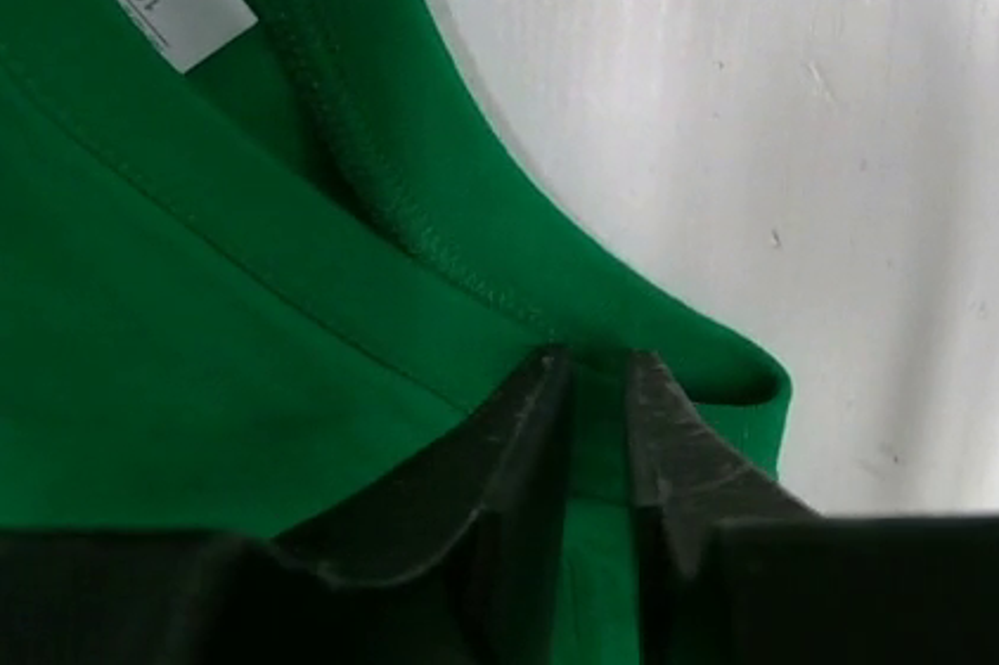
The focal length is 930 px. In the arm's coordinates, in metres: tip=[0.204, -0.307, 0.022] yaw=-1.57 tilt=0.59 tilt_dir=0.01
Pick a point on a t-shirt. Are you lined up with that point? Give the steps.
T-shirt: pixel (171, 299)
Going straight down, the gripper lands at: (590, 366)
Error right in the picture ≈ -0.062 m
Error up in the picture ≈ 0.015 m
Picture right, in the arm's axes = (cos(yaw), sin(yaw)) = (cos(-1.57), sin(-1.57)) = (0.001, -1.000)
Picture up, in the arm's axes = (-sin(yaw), cos(yaw)) = (1.000, 0.001)
Move = error right × picture right + error up × picture up = -0.062 × (0.001, -1.000) + 0.015 × (1.000, 0.001) = (0.015, 0.062) m
Target = tip + move = (0.204, -0.307) + (0.015, 0.062) = (0.219, -0.245) m
Length of the move = √(0.015² + 0.062²) = 0.064 m
Lined up (within 0.02 m)? 0.064 ≥ 0.02, so no
